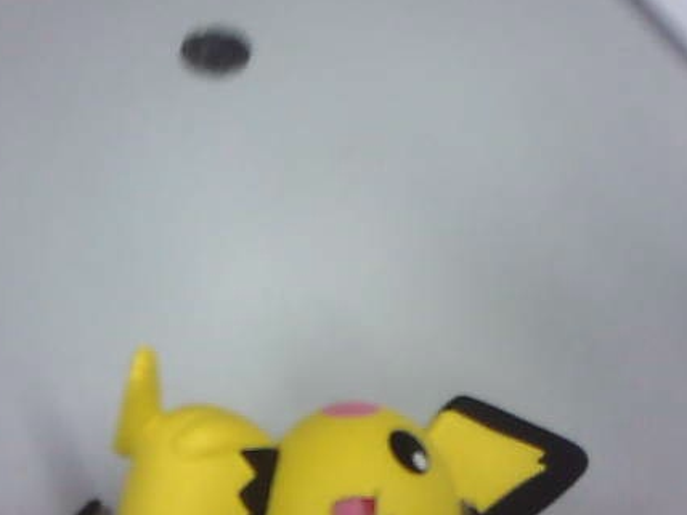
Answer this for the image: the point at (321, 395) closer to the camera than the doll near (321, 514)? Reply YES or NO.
NO
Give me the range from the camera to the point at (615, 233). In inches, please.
7.1 in
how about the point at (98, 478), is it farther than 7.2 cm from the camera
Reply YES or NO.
YES
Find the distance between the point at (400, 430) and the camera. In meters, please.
0.096 m
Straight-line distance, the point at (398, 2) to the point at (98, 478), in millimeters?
160 mm
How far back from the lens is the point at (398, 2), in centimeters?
22.2 cm
